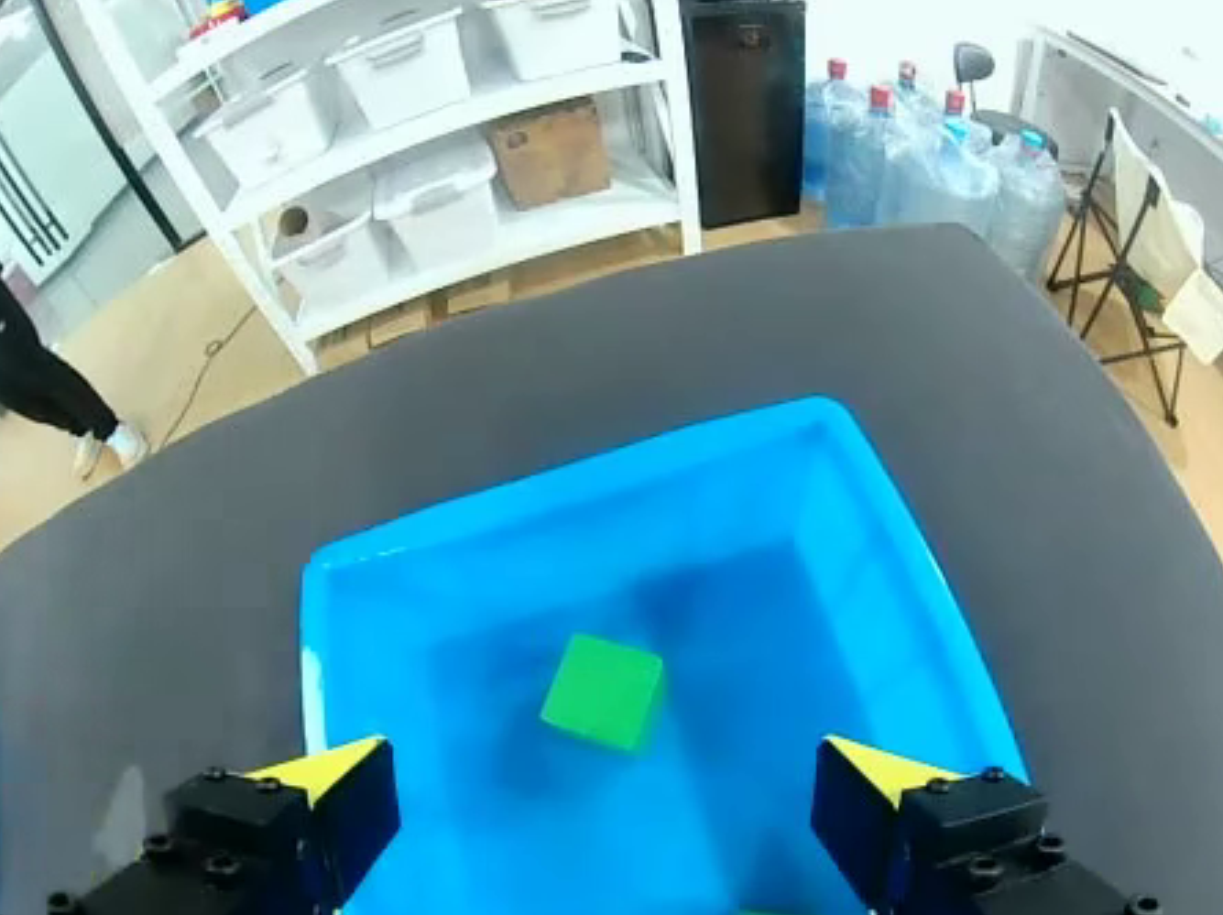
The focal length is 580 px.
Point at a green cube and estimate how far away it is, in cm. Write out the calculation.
Position in the image: (603, 693)
Opposite edges: (556, 675), (652, 708)
Size in the image = √((652 - 556)² + (708 - 675)²) = 102 px
True size ≈ 3.0 cm
Distance = focal length · true size / size in the image = 580 · 3.0 / 102 = 17.1 cm
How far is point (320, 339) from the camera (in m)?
1.449
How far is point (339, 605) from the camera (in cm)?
15.9
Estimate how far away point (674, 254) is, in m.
1.416
